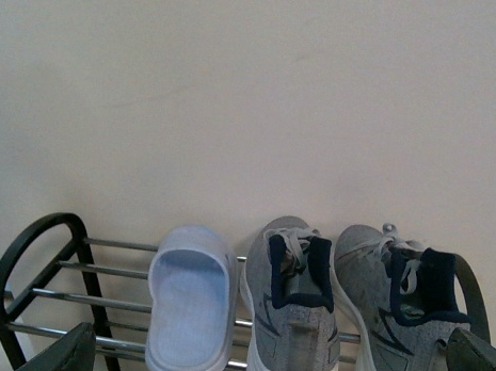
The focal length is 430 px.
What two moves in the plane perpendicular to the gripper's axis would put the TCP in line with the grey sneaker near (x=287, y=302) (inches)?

It's 1.2 inches right and 5.6 inches down in the gripper's frame.

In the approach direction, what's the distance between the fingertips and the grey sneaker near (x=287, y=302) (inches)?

The grey sneaker near (x=287, y=302): 7.7 inches.

